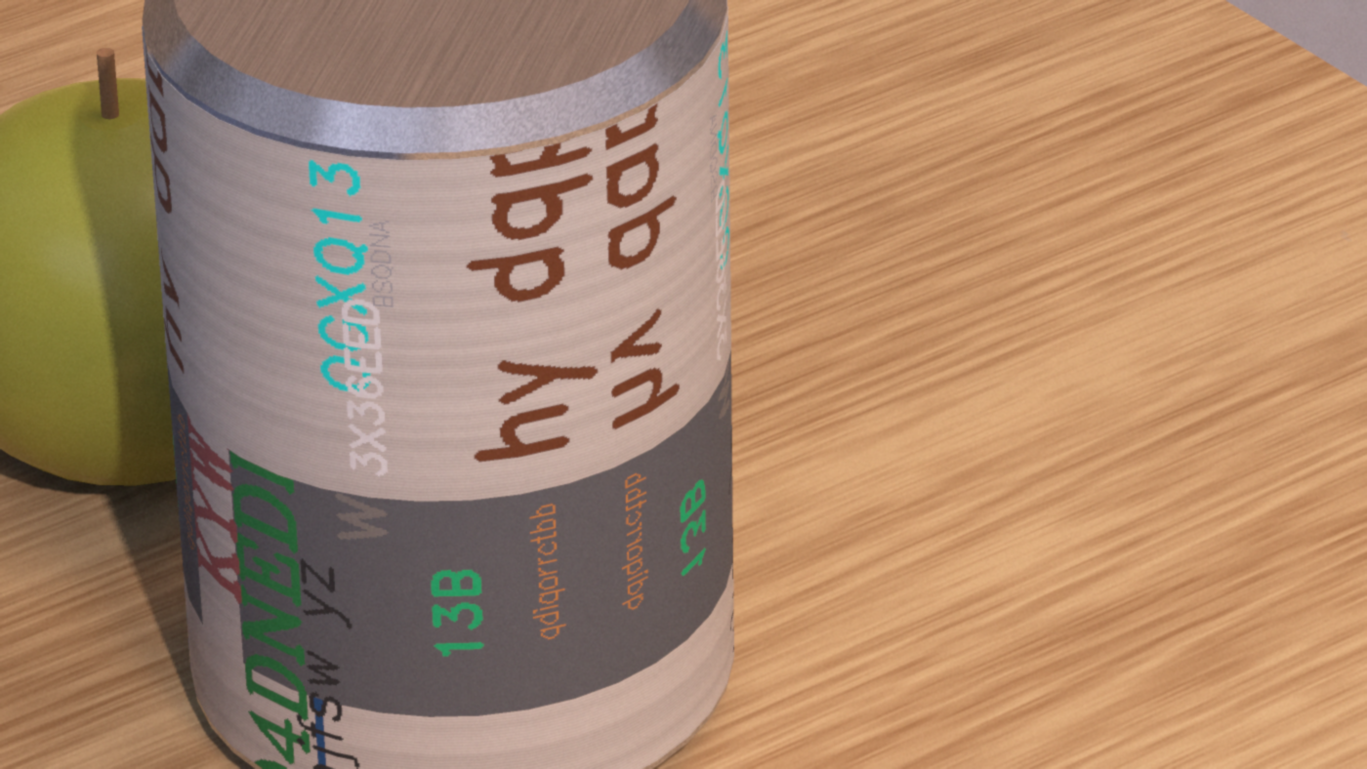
Distance of the spot at (274, 704) from the lens? Measure in millimetres. Answer: 729mm
Say the depth of the spot at (264, 442). Measure in millimetres. Answer: 705mm
How much distance lies between the spot at (513, 419) and the spot at (690, 145), point to point? Measure in millimetres. Answer: 41mm
Estimate the distance from the camera to the spot at (513, 419). Measure in millimetres. Answer: 695mm
Along the viewing direction, how far away is the spot at (496, 641)? Measure in millimetres. Answer: 714mm
What's the as-the-crow-flies distance from the spot at (67, 424) to the spot at (274, 704)? Measure in millimetres. Answer: 67mm
Estimate the distance from the camera to the spot at (67, 424). Measure in millimetres. Answer: 775mm
